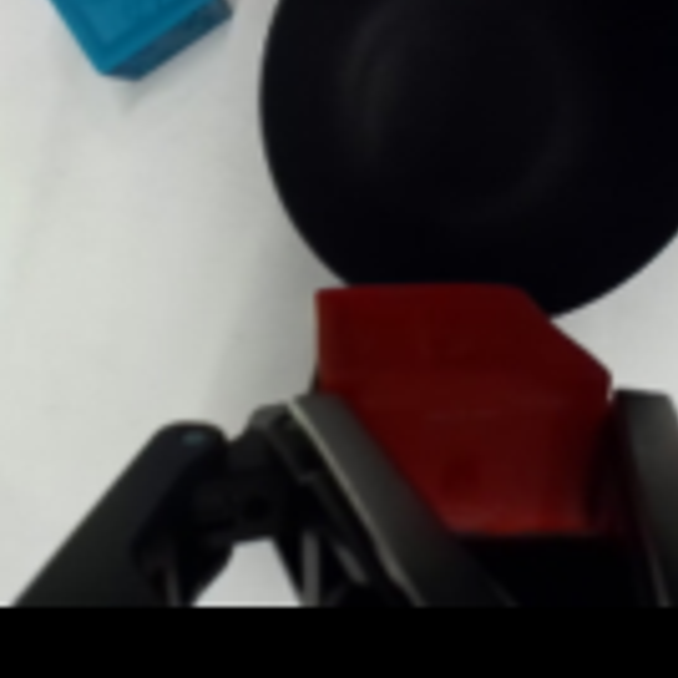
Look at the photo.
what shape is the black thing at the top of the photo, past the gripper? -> round, like a bowl
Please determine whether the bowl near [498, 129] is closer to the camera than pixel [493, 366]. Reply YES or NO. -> NO
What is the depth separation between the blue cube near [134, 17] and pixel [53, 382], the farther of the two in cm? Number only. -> 10.0
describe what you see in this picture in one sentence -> a black robot gripper has a red block between its fingers next to a round black bowl, with part of a blue block in the top left on a white surface.
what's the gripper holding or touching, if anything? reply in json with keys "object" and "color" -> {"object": "block", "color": "red"}
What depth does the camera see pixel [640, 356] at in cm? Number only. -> 32.8
